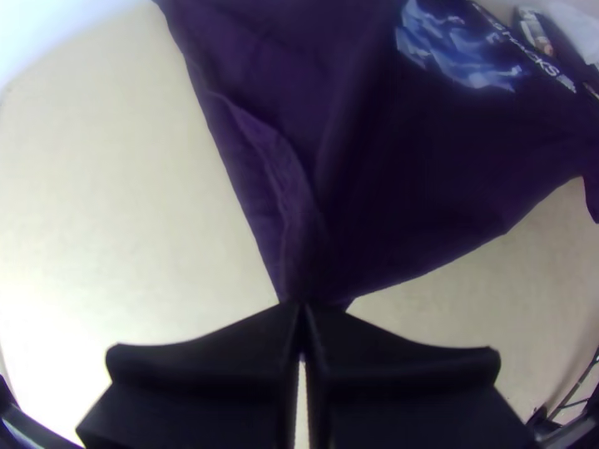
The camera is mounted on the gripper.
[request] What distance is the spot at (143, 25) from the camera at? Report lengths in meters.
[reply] Estimated at 0.272 m.
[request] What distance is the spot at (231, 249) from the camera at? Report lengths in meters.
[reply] Estimated at 0.226 m.
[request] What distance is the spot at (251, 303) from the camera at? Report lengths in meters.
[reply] Estimated at 0.218 m.
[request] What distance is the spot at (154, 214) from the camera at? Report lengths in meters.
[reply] Estimated at 0.225 m.
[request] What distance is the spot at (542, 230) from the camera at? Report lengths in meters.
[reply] Estimated at 0.271 m.
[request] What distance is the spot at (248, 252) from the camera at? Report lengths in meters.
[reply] Estimated at 0.227 m.
